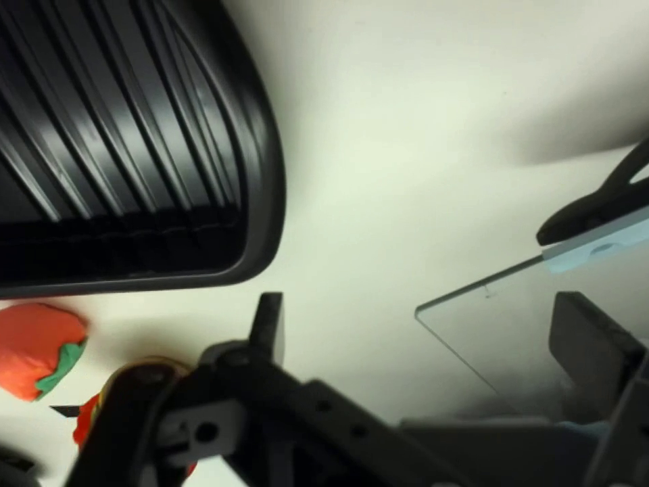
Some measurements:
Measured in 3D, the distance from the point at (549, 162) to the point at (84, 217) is 8.4 in.
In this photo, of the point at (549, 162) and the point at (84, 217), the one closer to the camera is the point at (549, 162).
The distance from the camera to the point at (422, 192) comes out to 8.4 in.
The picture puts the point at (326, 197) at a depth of 8.7 in.
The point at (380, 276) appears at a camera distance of 9.9 in.
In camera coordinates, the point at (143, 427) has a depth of 3.6 in.
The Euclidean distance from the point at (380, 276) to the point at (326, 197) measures 2.2 in.
